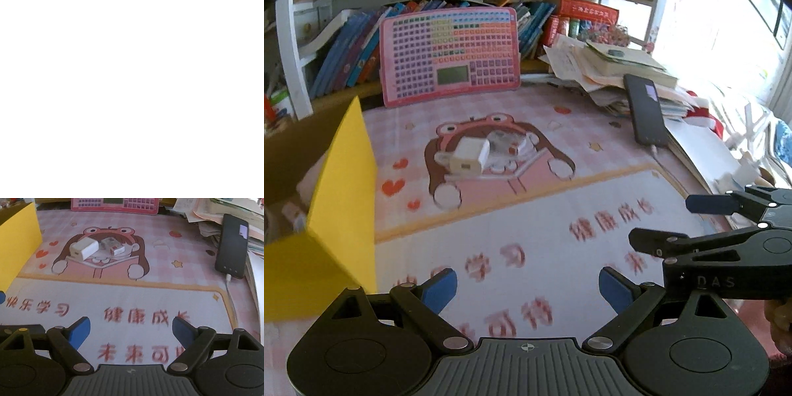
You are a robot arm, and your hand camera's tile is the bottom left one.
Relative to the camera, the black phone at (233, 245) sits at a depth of 0.325 m.
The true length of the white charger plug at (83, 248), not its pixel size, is 0.067 m.
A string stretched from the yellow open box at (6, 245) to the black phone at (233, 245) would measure 0.492 m.
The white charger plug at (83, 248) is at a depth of 0.333 m.
